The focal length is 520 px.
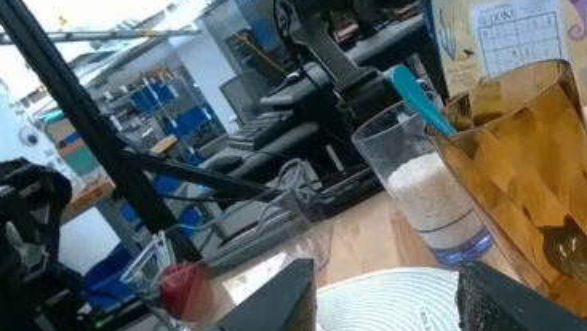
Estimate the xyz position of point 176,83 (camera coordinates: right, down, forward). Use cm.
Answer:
(-109.6, -76.9, 512.3)

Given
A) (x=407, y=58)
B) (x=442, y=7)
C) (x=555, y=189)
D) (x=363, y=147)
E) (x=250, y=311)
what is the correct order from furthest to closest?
1. (x=407, y=58)
2. (x=442, y=7)
3. (x=363, y=147)
4. (x=555, y=189)
5. (x=250, y=311)

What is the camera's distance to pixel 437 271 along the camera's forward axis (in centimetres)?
47.2

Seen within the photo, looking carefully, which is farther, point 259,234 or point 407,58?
point 407,58

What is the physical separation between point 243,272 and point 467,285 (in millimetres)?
674

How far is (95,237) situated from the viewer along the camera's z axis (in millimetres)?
3570

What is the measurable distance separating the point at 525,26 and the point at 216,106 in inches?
188.02

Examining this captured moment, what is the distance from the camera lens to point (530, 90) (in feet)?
1.051

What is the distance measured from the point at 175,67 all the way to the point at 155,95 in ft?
1.038

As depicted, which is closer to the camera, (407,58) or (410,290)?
(410,290)

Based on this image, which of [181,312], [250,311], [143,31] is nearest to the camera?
[250,311]

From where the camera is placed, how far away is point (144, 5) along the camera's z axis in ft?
16.422

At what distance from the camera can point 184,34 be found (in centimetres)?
508.0

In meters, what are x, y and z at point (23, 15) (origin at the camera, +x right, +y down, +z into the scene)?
(-0.376, -0.209, 0.775)

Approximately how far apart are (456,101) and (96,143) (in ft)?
2.009

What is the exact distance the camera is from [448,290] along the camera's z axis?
0.435 meters

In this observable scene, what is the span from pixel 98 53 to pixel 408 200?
201.23 inches

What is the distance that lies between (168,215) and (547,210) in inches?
26.03

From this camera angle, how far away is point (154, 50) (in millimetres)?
5101

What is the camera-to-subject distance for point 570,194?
10.89 inches

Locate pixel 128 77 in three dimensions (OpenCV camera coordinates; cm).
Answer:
(-153.7, -82.1, 511.2)

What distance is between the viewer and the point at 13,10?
765 mm

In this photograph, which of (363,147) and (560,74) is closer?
(560,74)
